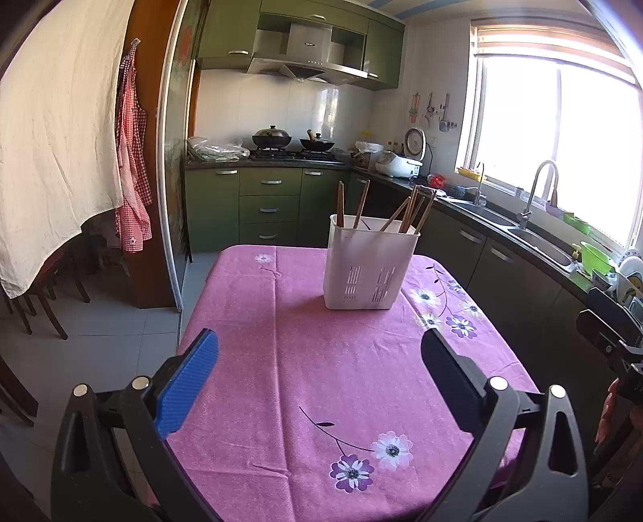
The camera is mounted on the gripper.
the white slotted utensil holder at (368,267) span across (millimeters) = 141
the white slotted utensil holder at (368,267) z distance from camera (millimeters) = 399
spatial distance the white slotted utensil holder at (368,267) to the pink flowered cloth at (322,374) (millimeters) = 183
